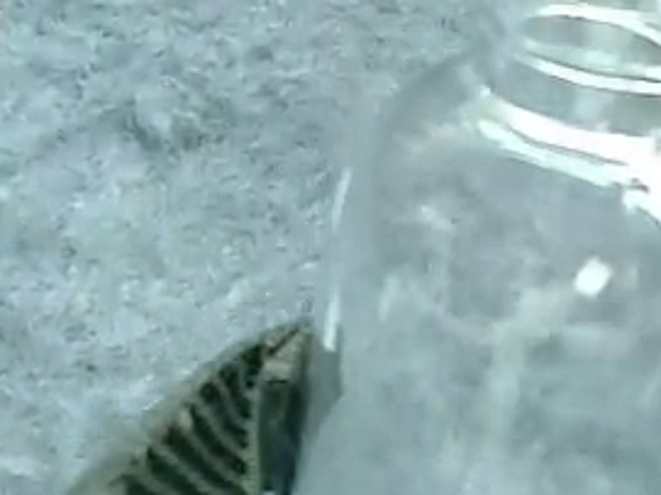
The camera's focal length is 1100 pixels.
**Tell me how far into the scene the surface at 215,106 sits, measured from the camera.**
9.2 inches

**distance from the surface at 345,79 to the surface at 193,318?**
2.5 inches

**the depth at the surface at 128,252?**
8.5 inches

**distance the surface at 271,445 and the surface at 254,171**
4.7 inches

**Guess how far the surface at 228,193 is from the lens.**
8.8 inches

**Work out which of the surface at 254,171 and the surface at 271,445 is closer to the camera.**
the surface at 271,445

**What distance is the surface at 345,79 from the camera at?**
9.4 inches

